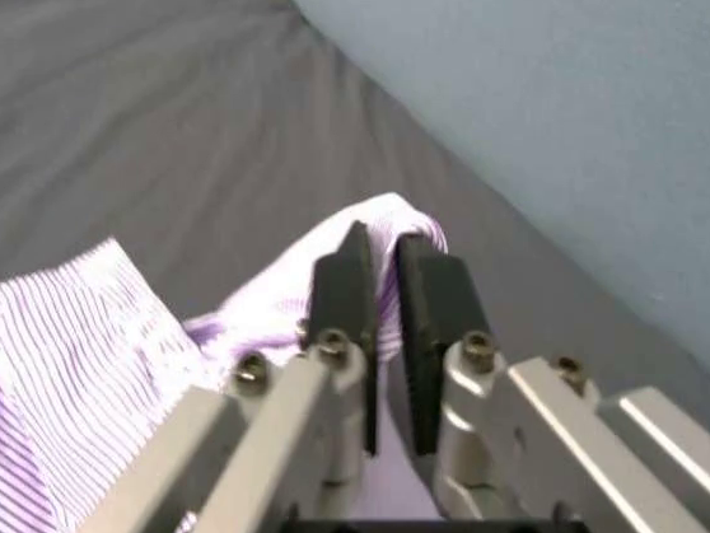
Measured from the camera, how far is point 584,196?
1.357ft

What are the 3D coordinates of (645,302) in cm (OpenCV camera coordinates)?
(28.9, 2.6, 41.7)

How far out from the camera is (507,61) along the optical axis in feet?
1.341

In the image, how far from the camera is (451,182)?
46.3 cm

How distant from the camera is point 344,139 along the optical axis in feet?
1.464

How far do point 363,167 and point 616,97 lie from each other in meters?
0.231

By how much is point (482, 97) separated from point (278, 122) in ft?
0.716

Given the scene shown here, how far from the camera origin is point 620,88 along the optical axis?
35.5 centimetres

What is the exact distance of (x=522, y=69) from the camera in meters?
0.402

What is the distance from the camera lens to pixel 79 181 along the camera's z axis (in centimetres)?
35.4

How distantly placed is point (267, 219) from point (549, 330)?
0.269 metres

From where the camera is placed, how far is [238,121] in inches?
16.60

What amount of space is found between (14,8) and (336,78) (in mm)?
350

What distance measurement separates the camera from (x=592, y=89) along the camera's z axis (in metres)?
0.369

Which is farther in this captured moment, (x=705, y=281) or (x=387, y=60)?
(x=387, y=60)

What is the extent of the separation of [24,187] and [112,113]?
89 mm

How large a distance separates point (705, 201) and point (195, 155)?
17.60 inches

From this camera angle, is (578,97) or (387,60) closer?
(578,97)

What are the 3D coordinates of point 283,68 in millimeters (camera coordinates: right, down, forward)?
(-85, -175, 483)

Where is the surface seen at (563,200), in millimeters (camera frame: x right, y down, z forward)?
(214, -51, 430)
